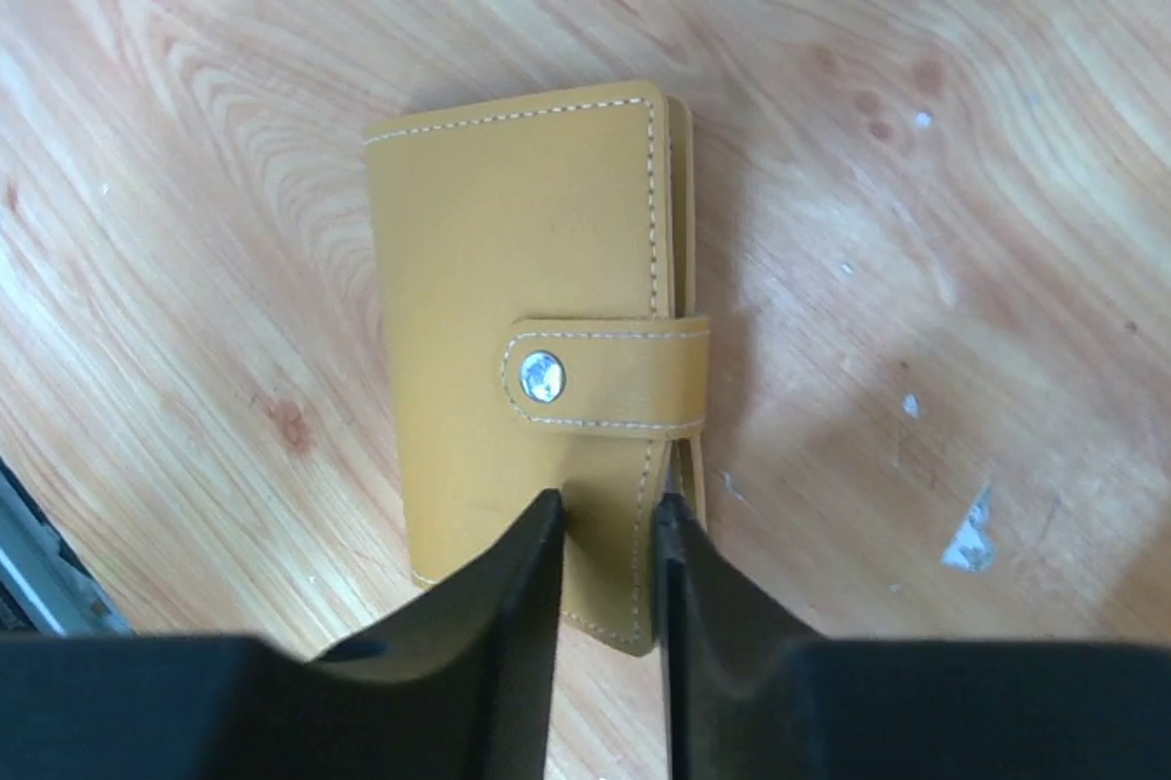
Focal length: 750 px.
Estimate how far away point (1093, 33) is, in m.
0.12
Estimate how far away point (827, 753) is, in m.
0.03
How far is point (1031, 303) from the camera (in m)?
0.13
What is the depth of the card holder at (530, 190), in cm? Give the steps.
Real span ≈ 10.5 cm
Edges: (523, 97), (582, 629)
Span in pixels = √((582 − 523)² + (629 − 97)²) = 535 px
Distance from the camera = focal length × real span ÷ span in pixels = 750 × 10.5 ÷ 535 = 14.7 cm
